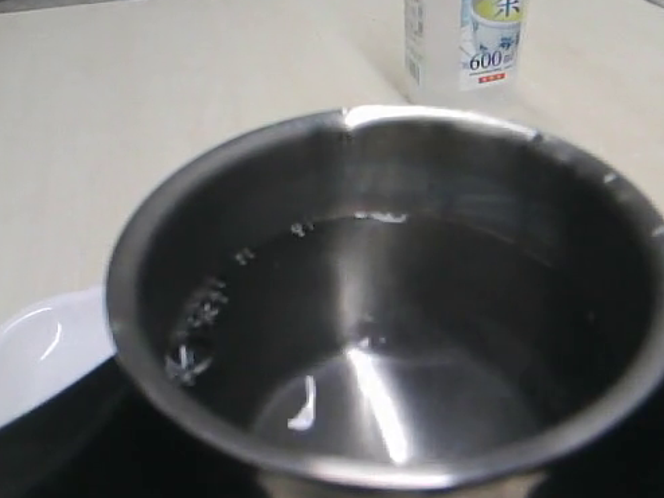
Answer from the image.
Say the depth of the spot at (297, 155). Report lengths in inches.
The estimated depth of the spot at (297, 155) from the camera is 4.7in.
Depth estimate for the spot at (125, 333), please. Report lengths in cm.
From where the picture was taken, the spot at (125, 333) is about 8.4cm away.
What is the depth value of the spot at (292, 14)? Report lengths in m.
Looking through the camera, the spot at (292, 14) is about 0.562m away.
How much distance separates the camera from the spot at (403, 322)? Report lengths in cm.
From the lens, the spot at (403, 322) is about 13.6cm away.
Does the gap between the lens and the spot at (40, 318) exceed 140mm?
yes
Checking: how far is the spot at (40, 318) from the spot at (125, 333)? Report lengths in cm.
The segment joining the spot at (40, 318) and the spot at (125, 333) has a length of 20.1cm.
